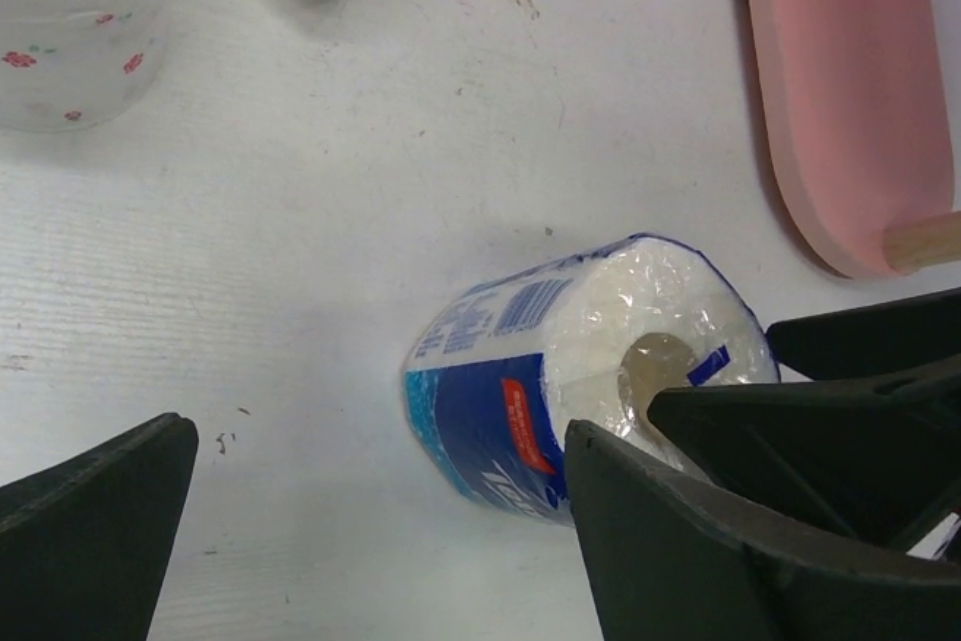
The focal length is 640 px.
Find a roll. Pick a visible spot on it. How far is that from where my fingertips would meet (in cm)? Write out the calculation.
Where the fingertips would meet: pixel (375, 431), depth ≈ 14.9 cm
Roll: pixel (622, 322), depth ≈ 21.0 cm
Forward = object depth − fingertip depth = 21.0 − 14.9 = 6.1 cm
Right of the fingertips ≈ 8.0 cm
Down from the fingertips ≈ -2.9 cm
Straight-line distance = √(forward² + right² + down²) = √(6.1² + 8.0² + (-2.9)²) = 10.5 cm
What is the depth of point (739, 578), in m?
0.072
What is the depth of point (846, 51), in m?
0.414
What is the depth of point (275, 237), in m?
0.280
